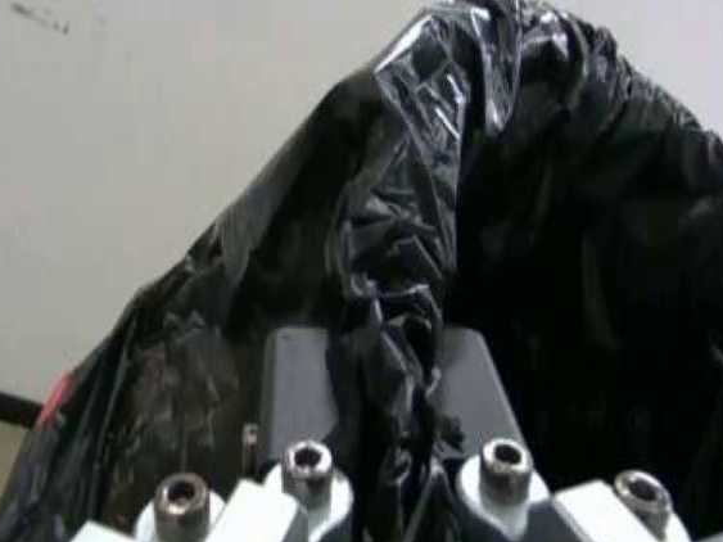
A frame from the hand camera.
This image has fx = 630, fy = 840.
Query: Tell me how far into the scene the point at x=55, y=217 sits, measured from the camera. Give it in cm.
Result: 129.5
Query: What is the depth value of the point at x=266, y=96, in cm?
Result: 140.2
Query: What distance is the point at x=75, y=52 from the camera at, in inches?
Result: 49.9
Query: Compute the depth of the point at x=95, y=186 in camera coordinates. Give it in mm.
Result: 1314
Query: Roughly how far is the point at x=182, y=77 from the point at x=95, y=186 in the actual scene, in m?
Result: 0.260
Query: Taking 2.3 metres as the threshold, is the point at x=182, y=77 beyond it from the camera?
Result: No
